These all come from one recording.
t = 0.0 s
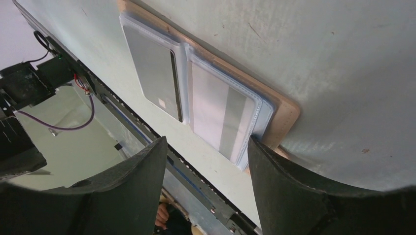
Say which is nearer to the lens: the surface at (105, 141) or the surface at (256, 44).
Should be the surface at (256, 44).
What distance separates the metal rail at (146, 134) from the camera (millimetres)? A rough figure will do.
That's 405 mm.
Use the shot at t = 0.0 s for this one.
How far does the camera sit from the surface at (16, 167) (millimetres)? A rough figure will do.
I'd estimate 186 mm.
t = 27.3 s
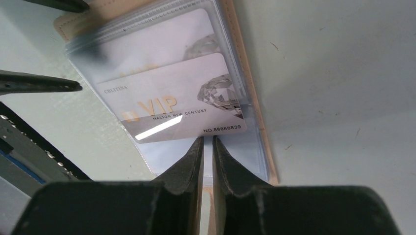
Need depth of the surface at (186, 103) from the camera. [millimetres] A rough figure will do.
Roughly 129 mm.
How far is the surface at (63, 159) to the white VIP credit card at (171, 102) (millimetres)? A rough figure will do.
About 169 mm, straight-line.
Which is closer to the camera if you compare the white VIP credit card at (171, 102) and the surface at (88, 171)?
Pretty sure it's the white VIP credit card at (171, 102).
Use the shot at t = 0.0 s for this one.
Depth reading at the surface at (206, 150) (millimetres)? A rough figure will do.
I'd estimate 240 mm.
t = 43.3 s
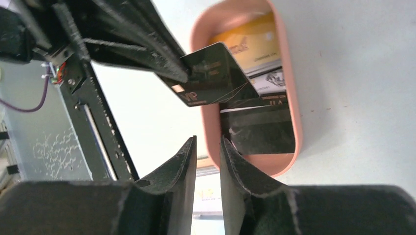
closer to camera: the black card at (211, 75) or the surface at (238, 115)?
It looks like the black card at (211, 75) is nearer.
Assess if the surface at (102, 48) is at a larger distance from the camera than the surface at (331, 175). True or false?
false
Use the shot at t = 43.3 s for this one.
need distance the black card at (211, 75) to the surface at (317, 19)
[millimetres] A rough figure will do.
About 140 mm, straight-line.
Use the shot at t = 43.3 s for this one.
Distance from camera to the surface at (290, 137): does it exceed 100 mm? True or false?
true
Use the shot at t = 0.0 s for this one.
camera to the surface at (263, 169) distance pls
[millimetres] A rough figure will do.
Roughly 107 mm.
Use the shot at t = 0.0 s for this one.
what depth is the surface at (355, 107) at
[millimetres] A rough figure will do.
88 mm, roughly.
